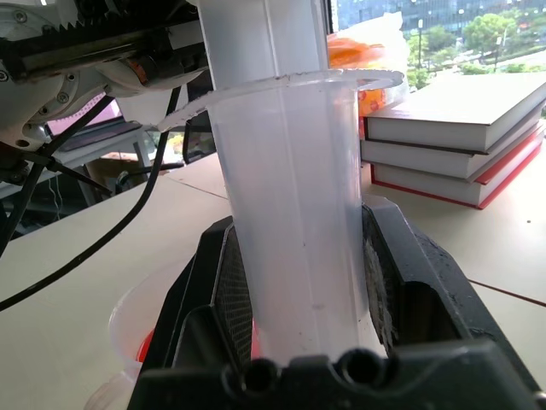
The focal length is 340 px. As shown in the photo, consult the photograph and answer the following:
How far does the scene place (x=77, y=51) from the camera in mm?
96

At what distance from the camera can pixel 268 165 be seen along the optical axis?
0.249 feet

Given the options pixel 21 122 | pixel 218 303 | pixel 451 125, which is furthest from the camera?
pixel 451 125

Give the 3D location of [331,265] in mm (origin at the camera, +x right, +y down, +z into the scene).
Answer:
(15, 15, 82)

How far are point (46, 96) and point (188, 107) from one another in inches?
5.70

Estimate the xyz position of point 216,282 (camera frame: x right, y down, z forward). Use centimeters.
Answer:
(-1.1, 1.6, 7.0)

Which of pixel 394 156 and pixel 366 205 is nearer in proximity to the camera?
pixel 366 205

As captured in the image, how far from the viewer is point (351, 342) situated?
88mm

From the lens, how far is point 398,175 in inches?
17.27

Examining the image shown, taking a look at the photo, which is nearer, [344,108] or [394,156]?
[344,108]

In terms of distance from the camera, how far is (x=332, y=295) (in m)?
0.084

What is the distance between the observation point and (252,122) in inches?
2.89

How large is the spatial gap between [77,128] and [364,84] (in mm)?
196

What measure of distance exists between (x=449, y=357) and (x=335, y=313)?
0.034 metres

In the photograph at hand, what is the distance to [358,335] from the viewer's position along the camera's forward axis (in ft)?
0.289

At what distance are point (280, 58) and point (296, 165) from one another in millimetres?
24

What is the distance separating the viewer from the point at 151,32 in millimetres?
108

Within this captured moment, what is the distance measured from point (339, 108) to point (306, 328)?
56mm

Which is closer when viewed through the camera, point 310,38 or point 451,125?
point 310,38

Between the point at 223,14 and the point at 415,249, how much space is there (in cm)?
6.5

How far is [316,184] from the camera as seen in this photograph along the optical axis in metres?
0.076

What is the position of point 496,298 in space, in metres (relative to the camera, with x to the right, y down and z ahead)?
(0.189, 0.077, 0.276)

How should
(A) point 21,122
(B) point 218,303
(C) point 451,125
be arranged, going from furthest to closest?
(C) point 451,125 > (A) point 21,122 > (B) point 218,303
